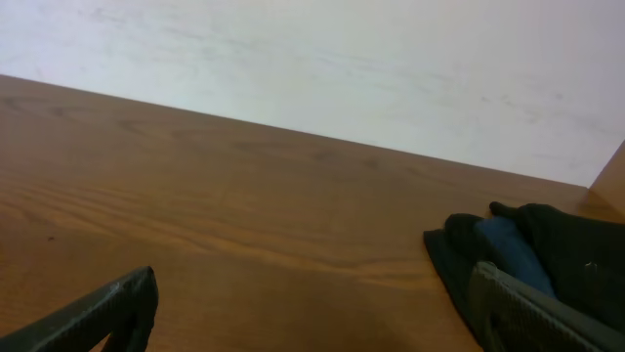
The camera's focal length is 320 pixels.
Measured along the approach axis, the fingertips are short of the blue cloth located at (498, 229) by 10.4 inches.
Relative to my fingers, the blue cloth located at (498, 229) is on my right.
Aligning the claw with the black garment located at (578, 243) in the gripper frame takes 12.5 inches to the right and 6.2 inches down.
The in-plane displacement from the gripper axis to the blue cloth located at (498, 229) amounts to 9.4 inches to the right and 6.2 inches down.
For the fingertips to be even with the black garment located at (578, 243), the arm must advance 9.3 inches.
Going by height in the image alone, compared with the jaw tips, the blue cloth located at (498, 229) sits higher.
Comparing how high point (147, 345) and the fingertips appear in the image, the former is lower.
